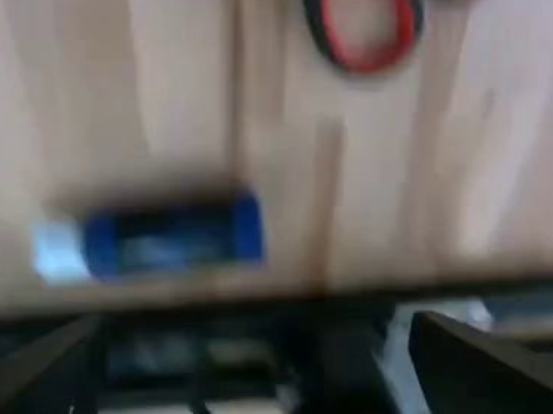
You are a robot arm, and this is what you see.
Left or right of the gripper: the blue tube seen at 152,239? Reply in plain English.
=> Looks like left.
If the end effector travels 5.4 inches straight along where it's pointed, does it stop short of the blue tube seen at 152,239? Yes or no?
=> No
